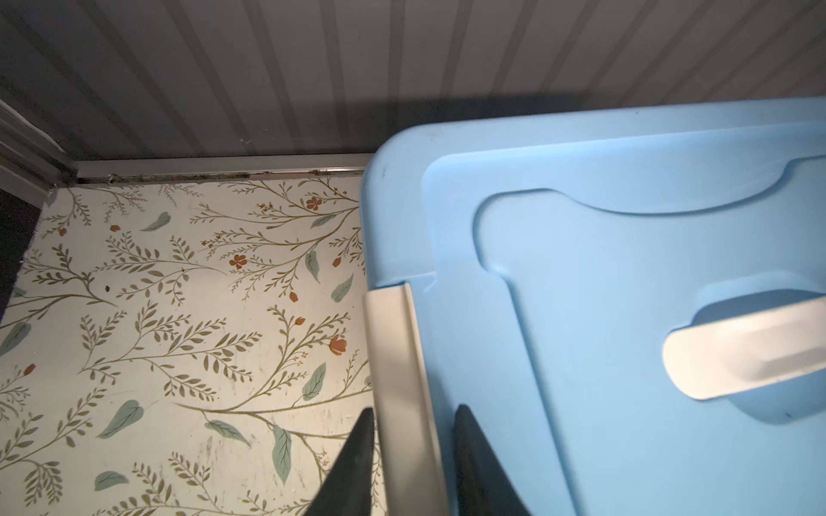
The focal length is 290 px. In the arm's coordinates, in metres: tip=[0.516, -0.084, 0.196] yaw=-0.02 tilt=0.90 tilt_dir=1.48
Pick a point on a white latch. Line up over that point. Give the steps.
White latch: pixel (392, 340)
Going straight down, the gripper lands at: (410, 425)
Offset right in the image ≈ -0.006 m
Offset up in the image ≈ 0.025 m
Image right, in the arm's axes = (cos(yaw), sin(yaw)) = (cos(-0.02), sin(-0.02)) = (1.000, -0.020)
Image up, in the arm's axes = (-sin(yaw), cos(yaw)) = (0.020, 1.000)
Move = offset right * image right + offset up * image up = -0.006 * (1.000, -0.020) + 0.025 * (0.020, 1.000) = (-0.005, 0.025) m
Target = tip + move = (0.516, -0.084) + (-0.005, 0.025) = (0.511, -0.059) m
Length of the move = sqrt((-0.005)^2 + 0.025^2) = 0.025 m
Lined up before moving (within 0.02 m)? 0.025 >= 0.02, so no
